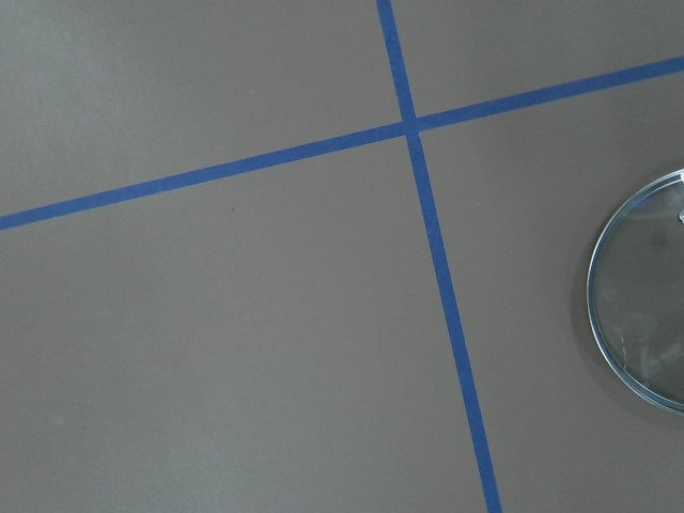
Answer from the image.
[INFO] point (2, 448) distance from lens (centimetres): 38.5
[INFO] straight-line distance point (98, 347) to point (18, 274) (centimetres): 8.5
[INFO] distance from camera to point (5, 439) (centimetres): 38.5
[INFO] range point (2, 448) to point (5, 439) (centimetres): 0.7
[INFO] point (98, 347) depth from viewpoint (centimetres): 37.8
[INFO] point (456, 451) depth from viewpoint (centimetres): 35.8
